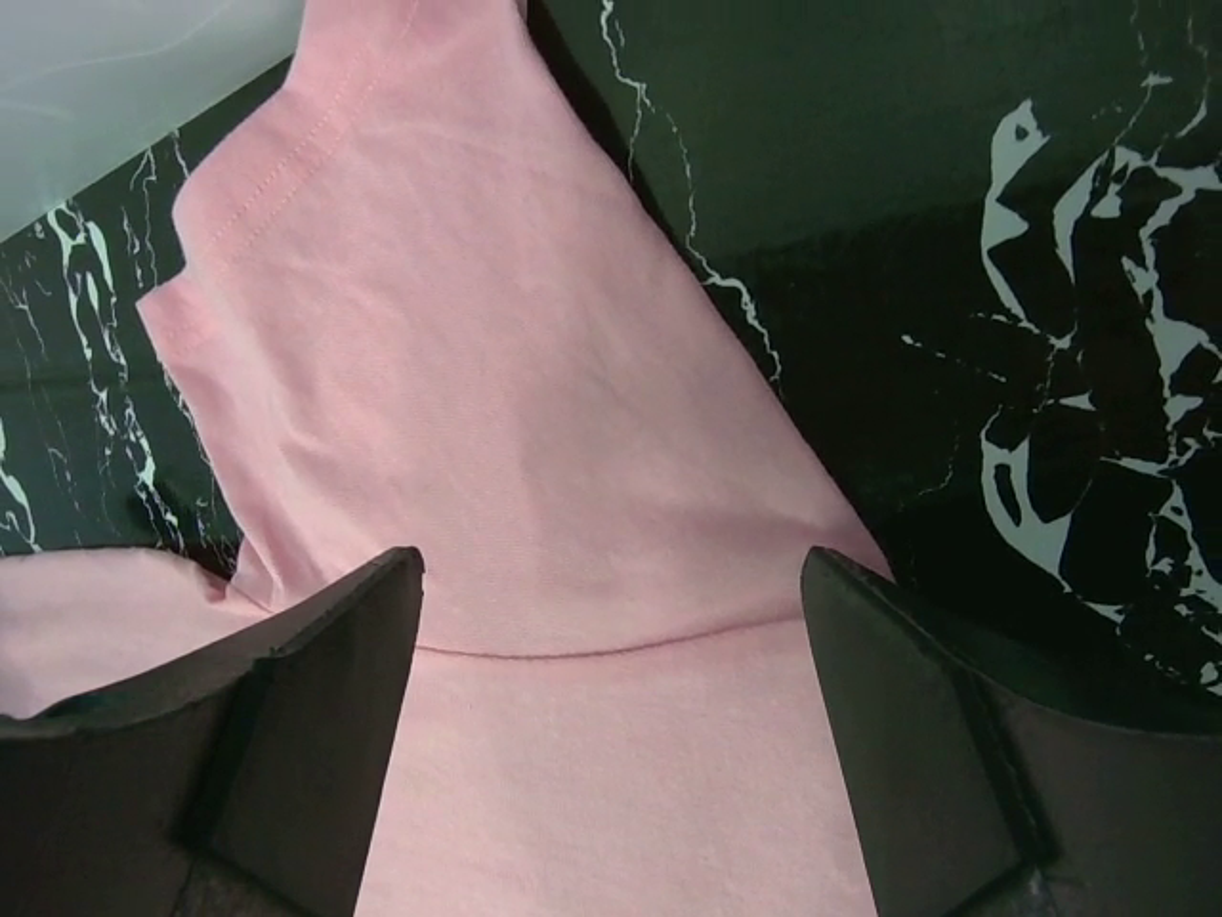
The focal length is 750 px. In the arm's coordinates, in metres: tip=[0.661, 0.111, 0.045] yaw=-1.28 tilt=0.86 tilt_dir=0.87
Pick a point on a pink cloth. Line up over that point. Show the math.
Pink cloth: at (434, 339)
Spot straight below the gripper: (668, 535)
Error right in the image ≈ -0.069 m
Error up in the image ≈ 0.044 m
Image right, in the arm's axes = (cos(yaw), sin(yaw)) = (cos(-1.28), sin(-1.28)) = (0.287, -0.958)
Image up, in the arm's axes = (-sin(yaw), cos(yaw)) = (0.958, 0.287)
Move = error right × image right + error up × image up = -0.069 × (0.287, -0.958) + 0.044 × (0.958, 0.287) = (0.022, 0.079) m
Target = tip + move = (0.661, 0.111) + (0.022, 0.079) = (0.683, 0.190) m
Length of the move = √(0.022² + 0.079²) = 0.082 m
Lined up before the move (within 0.02 m)? 0.082 ≥ 0.02, so no
